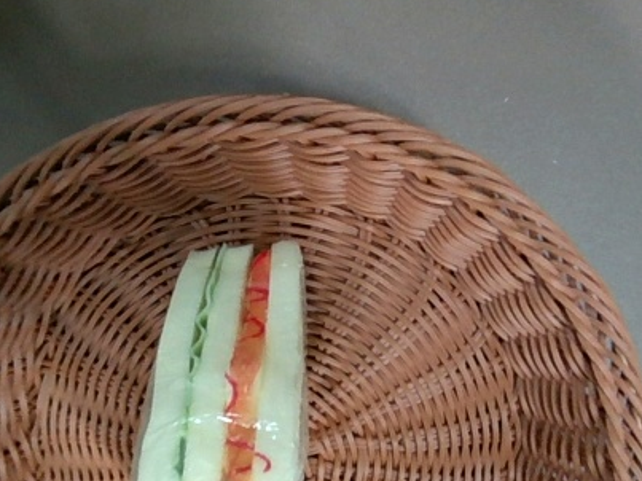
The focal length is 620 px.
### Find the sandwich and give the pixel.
[225, 443]

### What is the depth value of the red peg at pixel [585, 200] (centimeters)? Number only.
no red peg visible

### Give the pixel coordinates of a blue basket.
no blue basket in view

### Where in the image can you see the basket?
[483, 378]

